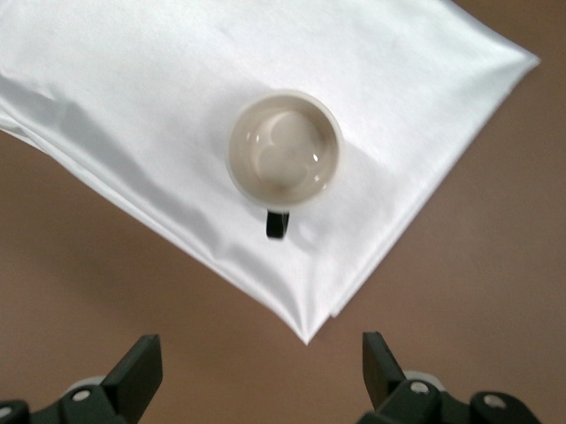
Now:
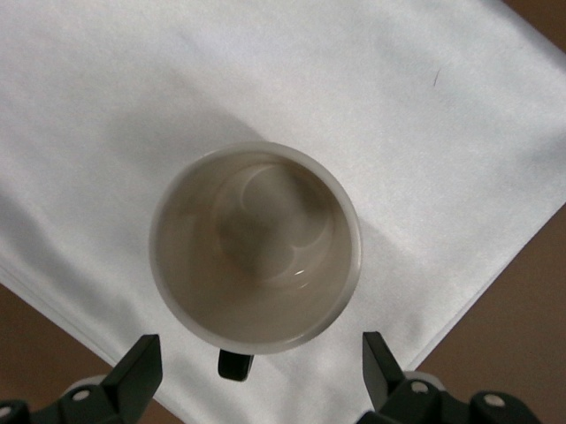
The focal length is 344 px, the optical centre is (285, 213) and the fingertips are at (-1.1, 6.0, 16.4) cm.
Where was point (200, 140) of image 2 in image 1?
[239, 100]
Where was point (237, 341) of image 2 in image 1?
[278, 205]
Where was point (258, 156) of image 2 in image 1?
[280, 105]
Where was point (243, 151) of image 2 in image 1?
[271, 100]
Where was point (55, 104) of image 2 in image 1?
[141, 85]
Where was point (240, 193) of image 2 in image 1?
[269, 132]
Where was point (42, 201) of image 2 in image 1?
[140, 150]
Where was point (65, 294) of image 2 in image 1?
[160, 210]
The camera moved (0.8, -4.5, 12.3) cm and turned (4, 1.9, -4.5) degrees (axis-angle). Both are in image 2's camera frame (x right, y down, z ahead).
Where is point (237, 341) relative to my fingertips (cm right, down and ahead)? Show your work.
In image 1: (278, 205)
Lens distortion: small
Corrected for the turn = (278, 205) rotated by (-4, -1.9, 4.5) degrees = (266, 228)
Parallax in y = 228 − 341 = -113 px
Pixels from centre = 228 − 213 = 15 px
Depth = (focal length × move down − pixels from centre × move ahead) ÷ parallax = (344 × (-4.5) − 15 × 12.3) ÷ (-113) = (-1548 − 184.5) ÷ (-113) = -1732.5 ÷ (-113) = 15.3 cm
Right of the camera = (x − centre x) × depth ÷ focal length = (237 − 285) × 15.3 ÷ 344 = -2.1 cm
Down from the camera = (y − centre y) × depth ÷ focal length = (341 − 213) × 15.3 ÷ 344 = 5.7 cm
From the fingertips = (right, down, depth) − fingertips = (-2.1, 5.7, 15.3) − (-1.1, 6.0, 16.4) = (-1.0, -0.3, -1.1) cm
Between the fingers? yes
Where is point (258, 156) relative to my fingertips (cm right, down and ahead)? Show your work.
In image 1: (280, 105)
Lens distortion: small
Corrected for the turn = (280, 105) rotated by (-4, -1.9, 4.5) degrees = (276, 130)
Parallax in y = 130 − 156 = -26 px
Pixels from centre = 130 − 213 = -83 px
Depth = (focal length × move down − pixels from centre × move ahead) ÷ parallax = (344 × (-4.5) − (-83) × 12.3) ÷ (-26) = (-1548 − (-1020.9)) ÷ (-26) = -527.1 ÷ (-26) = 20.3 cm
Right of the camera = (x − centre x) × depth ÷ focal length = (258 − 285) × 20.3 ÷ 344 = -1.6 cm
Down from the camera = (y − centre y) × depth ÷ focal length = (156 − 213) × 20.3 ÷ 344 = -3.4 cm
From the fingertips = (right, down, depth) − fingertips = (-1.6, -3.4, 20.3) − (-1.1, 6.0, 16.4) = (-0.5, -9.4, 3.9) cm
Between the fingers? no
